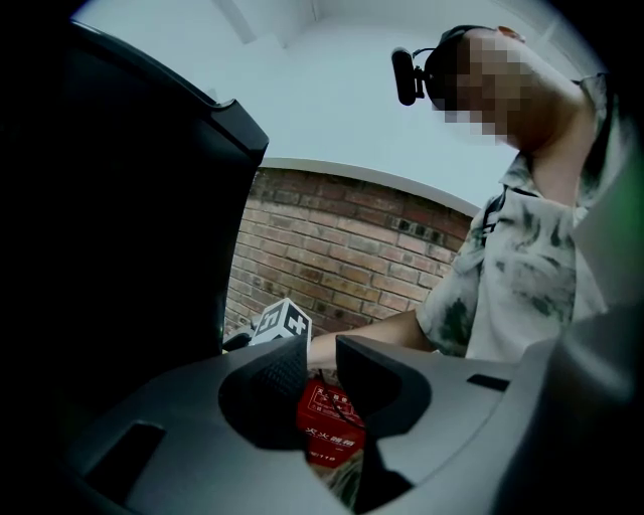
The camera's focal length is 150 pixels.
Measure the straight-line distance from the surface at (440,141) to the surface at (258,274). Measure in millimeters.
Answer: 902 mm
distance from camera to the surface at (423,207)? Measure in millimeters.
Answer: 519 mm
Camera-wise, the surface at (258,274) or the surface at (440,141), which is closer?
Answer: The surface at (440,141)
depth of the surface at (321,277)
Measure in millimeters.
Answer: 618 mm
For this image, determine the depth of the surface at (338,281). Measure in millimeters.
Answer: 603 mm
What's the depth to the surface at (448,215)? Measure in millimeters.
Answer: 496 mm
